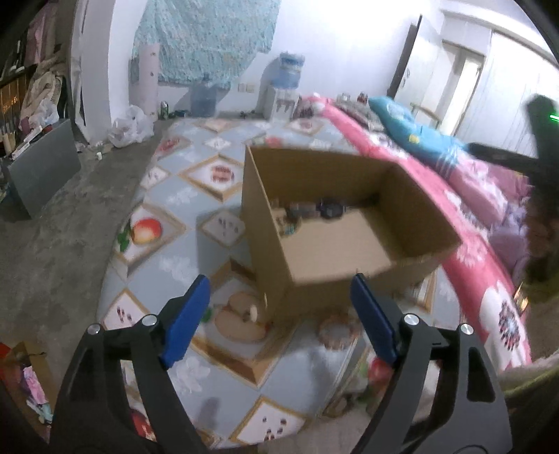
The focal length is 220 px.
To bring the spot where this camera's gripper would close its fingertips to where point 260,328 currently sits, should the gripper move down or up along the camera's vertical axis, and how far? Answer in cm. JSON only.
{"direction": "down", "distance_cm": 9.2}

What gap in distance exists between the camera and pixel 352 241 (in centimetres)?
36.0

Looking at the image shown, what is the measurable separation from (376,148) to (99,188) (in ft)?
4.694

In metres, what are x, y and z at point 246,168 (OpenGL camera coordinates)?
(-0.051, 0.078, -0.304)

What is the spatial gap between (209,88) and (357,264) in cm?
211.4

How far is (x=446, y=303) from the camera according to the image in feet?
0.983

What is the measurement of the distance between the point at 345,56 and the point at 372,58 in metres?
0.391

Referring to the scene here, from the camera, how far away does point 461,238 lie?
25.2 cm

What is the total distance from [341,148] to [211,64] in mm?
1846

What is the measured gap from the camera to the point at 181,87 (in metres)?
1.644

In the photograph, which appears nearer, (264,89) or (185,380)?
(185,380)

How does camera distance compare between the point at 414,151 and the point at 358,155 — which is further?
the point at 414,151

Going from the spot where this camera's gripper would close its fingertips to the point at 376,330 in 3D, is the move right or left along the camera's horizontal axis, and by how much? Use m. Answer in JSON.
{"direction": "right", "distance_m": 0.040}

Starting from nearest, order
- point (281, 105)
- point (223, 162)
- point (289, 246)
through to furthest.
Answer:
point (289, 246), point (223, 162), point (281, 105)

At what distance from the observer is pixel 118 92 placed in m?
1.172

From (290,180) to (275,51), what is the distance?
207.5 cm

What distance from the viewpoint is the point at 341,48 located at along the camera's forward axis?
1709 mm

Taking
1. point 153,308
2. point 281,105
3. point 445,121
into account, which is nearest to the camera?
point 153,308

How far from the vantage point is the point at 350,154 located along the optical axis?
35.4cm

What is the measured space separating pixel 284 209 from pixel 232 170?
0.152 metres

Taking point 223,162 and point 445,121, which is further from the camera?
point 445,121

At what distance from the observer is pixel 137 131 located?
132.8cm

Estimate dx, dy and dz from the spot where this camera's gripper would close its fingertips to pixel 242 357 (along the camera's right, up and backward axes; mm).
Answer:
(-43, -116, -72)

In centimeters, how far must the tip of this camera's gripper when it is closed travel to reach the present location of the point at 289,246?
19.7

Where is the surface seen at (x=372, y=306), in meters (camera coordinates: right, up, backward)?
(0.040, -0.037, -0.083)

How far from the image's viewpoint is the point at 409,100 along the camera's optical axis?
2.143m

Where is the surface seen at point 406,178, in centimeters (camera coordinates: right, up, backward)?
(24.2, 8.5, -35.8)
